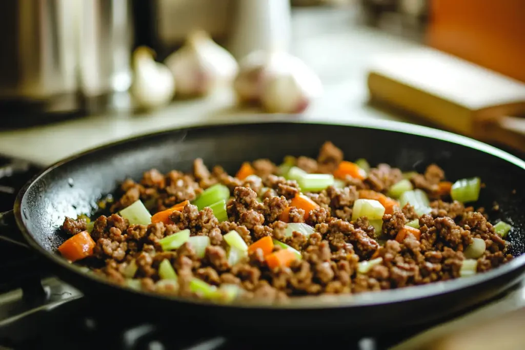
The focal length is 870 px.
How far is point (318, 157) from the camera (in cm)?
48.3
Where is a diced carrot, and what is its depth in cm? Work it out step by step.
Pixel: (379, 199)
Endpoints: (359, 190), (398, 206)
Size in the image = √((398 - 359)² + (206 - 190)²) = 42 px
True size ≈ 2.1 cm
Distance = focal length · true size / size in the image = 870 · 2.1 / 42 = 43.5 cm
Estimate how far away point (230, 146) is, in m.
0.48
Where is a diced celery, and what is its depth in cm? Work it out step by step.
Pixel: (212, 196)
Endpoints: (194, 204), (228, 188)
Size in the image = √((228 - 194)² + (204 - 188)²) = 38 px
True size ≈ 1.9 cm
Distance = focal length · true size / size in the image = 870 · 1.9 / 38 = 43.5 cm
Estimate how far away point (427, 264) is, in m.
0.37
